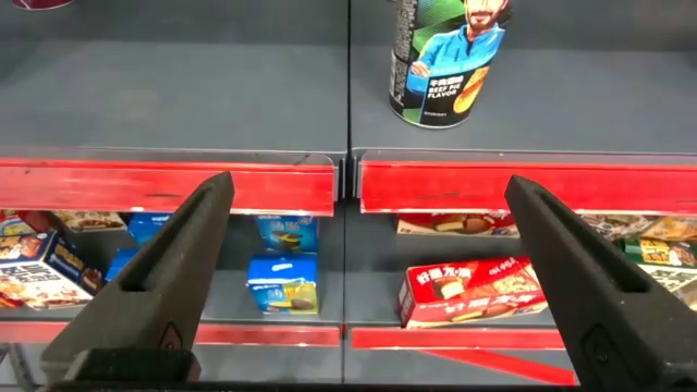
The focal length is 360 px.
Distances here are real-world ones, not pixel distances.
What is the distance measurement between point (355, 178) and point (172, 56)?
209 mm

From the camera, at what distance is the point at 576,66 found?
12.85 inches

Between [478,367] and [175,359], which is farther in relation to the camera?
[478,367]

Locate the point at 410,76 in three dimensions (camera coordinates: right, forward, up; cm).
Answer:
(4.5, 25.2, 8.3)

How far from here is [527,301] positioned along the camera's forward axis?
1.735 ft

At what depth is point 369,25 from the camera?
362mm

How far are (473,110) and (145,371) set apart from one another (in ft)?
0.941

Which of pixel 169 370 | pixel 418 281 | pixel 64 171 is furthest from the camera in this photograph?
pixel 418 281

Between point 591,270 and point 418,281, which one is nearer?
point 591,270

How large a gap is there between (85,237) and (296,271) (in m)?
0.427

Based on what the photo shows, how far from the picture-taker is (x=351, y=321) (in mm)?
572

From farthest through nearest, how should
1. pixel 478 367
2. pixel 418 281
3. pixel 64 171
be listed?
pixel 478 367, pixel 418 281, pixel 64 171

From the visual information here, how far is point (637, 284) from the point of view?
7.9 cm

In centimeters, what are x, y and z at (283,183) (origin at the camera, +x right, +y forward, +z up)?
(-4.6, 26.0, 0.8)

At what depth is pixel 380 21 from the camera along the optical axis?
367 mm

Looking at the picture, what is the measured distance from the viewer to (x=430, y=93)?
0.256 meters

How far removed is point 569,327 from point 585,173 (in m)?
0.213

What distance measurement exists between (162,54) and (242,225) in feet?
1.218

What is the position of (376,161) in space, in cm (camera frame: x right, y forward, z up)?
(2.2, 25.9, 2.3)

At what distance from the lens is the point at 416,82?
9.93 inches

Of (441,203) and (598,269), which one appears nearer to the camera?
(598,269)

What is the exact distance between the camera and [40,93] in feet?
0.951

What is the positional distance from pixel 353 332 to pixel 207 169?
0.409 meters
